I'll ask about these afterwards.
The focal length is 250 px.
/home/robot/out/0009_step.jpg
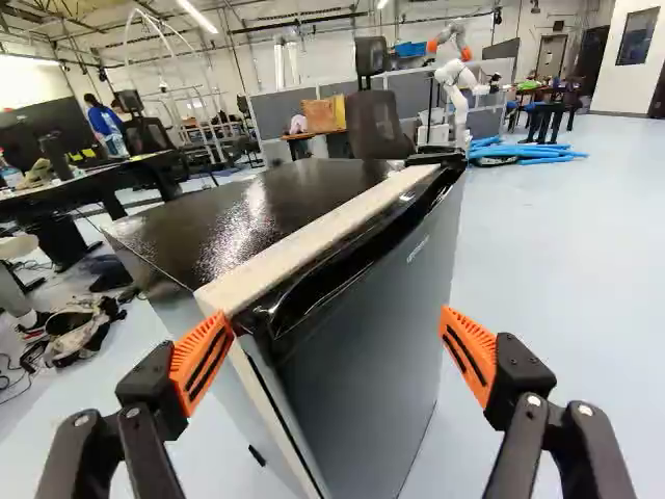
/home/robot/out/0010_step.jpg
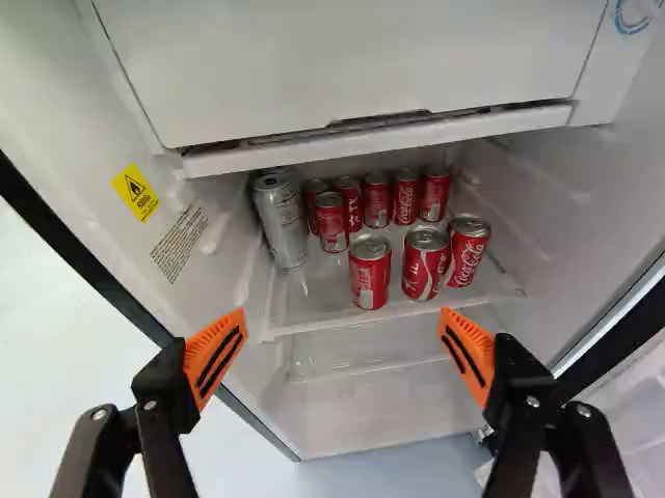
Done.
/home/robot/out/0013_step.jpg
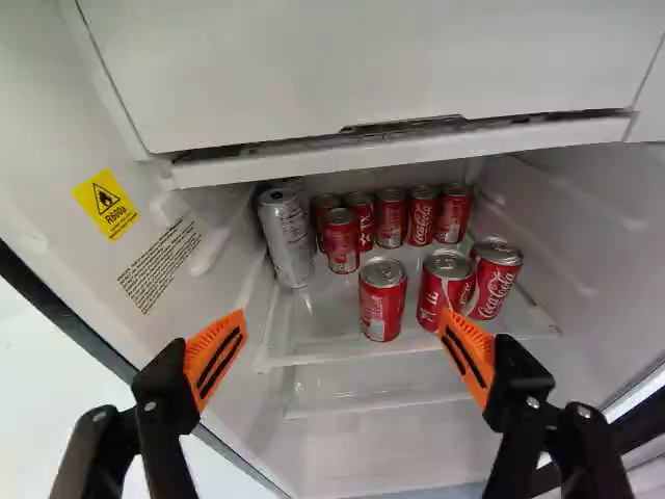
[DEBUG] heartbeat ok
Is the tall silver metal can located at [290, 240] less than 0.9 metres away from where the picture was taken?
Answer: Yes.
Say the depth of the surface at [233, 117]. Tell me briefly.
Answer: 0.149 metres.
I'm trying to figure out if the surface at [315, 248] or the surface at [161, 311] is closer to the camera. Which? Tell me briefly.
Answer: The surface at [161, 311], by the look of it.
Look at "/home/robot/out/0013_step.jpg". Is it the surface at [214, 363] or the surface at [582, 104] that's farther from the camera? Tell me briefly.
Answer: It's the surface at [582, 104].
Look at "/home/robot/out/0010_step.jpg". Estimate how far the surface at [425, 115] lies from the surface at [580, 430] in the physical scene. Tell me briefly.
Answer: Roughly 0.224 metres in a straight line.
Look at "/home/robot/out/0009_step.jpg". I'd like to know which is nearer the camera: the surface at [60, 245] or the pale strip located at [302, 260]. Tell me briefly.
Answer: The pale strip located at [302, 260].
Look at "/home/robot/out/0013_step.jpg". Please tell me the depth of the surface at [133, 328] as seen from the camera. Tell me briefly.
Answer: That's 0.148 metres.
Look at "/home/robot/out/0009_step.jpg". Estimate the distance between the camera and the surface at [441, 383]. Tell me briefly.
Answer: I'd say 0.910 metres.
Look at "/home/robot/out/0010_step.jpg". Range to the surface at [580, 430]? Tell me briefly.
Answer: Estimated at 0.091 metres.
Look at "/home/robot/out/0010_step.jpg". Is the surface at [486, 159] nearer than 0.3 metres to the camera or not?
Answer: No.
